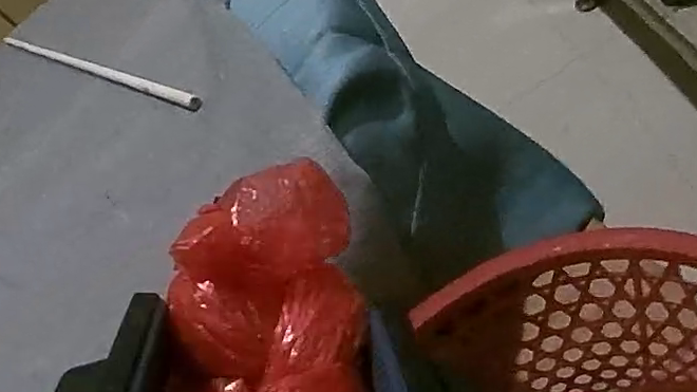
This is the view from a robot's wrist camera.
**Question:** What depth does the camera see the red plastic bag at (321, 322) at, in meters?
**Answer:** About 0.110 meters.

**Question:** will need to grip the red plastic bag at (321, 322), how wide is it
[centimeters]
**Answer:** Somewhere near 1.5 centimeters.

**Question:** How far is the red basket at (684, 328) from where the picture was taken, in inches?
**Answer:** The camera is 9.3 inches from the red basket at (684, 328).

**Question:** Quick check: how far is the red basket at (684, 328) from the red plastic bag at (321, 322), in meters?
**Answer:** Straight line: 0.226 meters.

